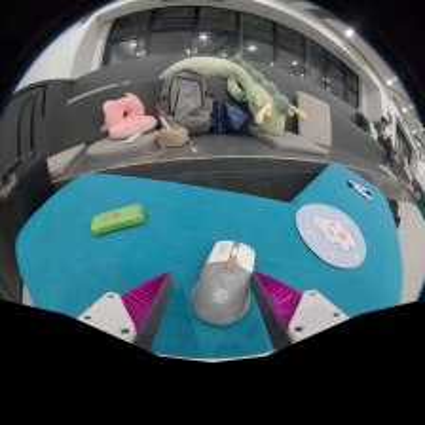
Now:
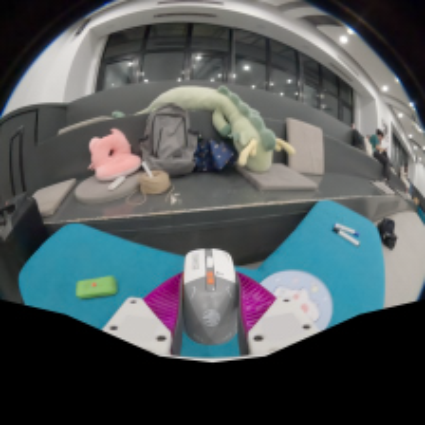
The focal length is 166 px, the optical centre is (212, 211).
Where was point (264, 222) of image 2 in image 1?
[282, 177]
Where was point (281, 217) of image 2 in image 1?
[298, 174]
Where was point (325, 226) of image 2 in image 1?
[340, 181]
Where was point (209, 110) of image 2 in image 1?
[224, 78]
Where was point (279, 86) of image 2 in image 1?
[286, 67]
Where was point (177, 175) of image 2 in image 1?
[193, 134]
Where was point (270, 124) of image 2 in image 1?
[282, 92]
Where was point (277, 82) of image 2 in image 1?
[284, 63]
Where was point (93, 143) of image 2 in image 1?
[107, 105]
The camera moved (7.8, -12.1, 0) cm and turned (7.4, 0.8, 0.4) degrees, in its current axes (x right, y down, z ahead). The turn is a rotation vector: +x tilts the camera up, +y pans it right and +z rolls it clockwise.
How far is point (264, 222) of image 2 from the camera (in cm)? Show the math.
Match in image 1: (282, 177)
Lens distortion: too large to triangulate
Depth ~ 74.8 cm
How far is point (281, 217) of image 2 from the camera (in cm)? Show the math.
Match in image 1: (298, 174)
Lens distortion: too large to triangulate
Depth ~ 76.3 cm
